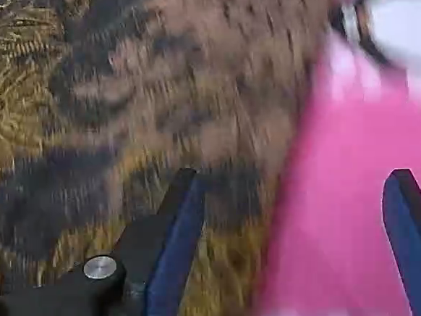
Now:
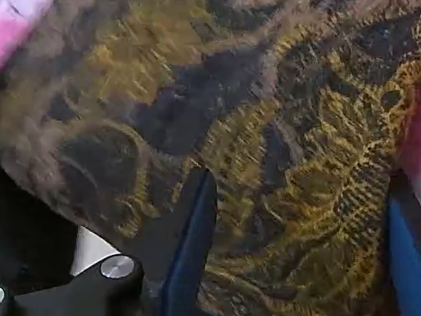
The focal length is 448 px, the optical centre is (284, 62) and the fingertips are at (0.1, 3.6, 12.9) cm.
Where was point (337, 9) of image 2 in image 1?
[183, 135]
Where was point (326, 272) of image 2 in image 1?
out of view
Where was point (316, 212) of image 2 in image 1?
out of view
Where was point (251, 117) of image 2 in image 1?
[98, 237]
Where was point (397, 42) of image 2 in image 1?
[242, 194]
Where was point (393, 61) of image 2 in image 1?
[238, 215]
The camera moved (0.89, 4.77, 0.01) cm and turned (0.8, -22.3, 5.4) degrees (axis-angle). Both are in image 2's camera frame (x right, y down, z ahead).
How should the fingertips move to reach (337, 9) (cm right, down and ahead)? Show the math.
Match in image 1: (183, 135)
Lens distortion: small
With the camera's turn undone = (183, 135) rotated by (-0.8, 22.3, -5.4) degrees = (367, 142)
Disparity in y = 142 − 9 = 133 px
Pixels from centre = 142 − 62 = 80 px
Depth = (focal length × move down − pixels from centre × move ahead) ÷ disparity = (448 × 4.77 − 80 × 0.01) ÷ 133 = (2136.96 − 0.8) ÷ 133 = 2136.16 ÷ 133 = 16.1 cm
Right of the camera = (x − centre x) × depth ÷ focal length = (337 − 284) × 16.1 ÷ 448 = 1.9 cm
Down from the camera = (y − centre y) × depth ÷ focal length = (9 − 62) × 16.1 ÷ 448 = -1.9 cm
Offset = (right, down, depth) − fingertips = (1.9, -1.9, 16.1) − (0.1, 3.6, 12.9) = (1.8, -5.5, 3.2) cm
Would the fingertips close on that exact spot? no
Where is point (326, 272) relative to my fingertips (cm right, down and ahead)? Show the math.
Match in image 1: out of view, so can't triangulate
Depth by eye ≈ 11.1 cm
Right of the camera ≈ 1.1 cm
Down from the camera ≈ 5.7 cm
Offset = (right, down, depth) − fingertips = (1.1, 5.7, 11.1) − (0.1, 3.6, 12.9) = (1.0, 2.1, -1.8) cm
Would the fingertips close on that exact spot? maybe
